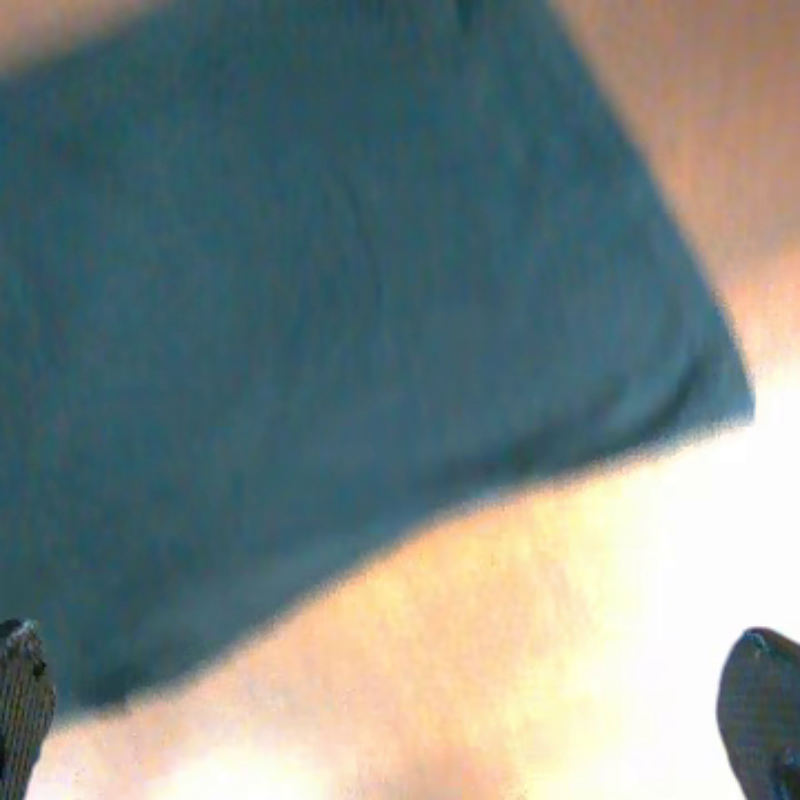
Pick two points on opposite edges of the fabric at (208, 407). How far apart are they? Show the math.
True size: about 38.1 cm
Opposite edges: (46, 65), (297, 595)
Size in pixels = sqrt((297 - 46)^2 + (595 - 65)^2) = 586 px
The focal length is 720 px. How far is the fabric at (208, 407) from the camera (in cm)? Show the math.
Distance from the camera = focal length * true size / size in pixels = 720 * 38.1 / 586 = 46.8 cm
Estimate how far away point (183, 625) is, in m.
0.467
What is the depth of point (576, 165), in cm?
41.2
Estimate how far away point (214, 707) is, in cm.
46.5
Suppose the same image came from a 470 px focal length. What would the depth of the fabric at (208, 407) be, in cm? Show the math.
Distance from the camera = focal length * true size / size in pixels = 470 * 38.1 / 586 = 30.6 cm
